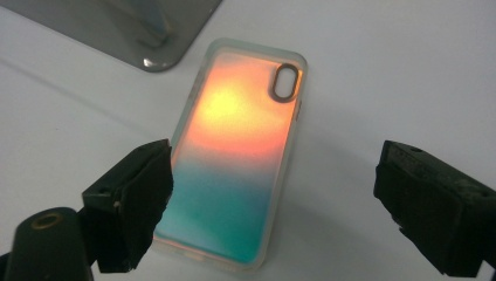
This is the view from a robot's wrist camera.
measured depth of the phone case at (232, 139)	17.1 cm
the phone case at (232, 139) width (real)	7.7 cm
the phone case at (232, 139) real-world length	15.3 cm
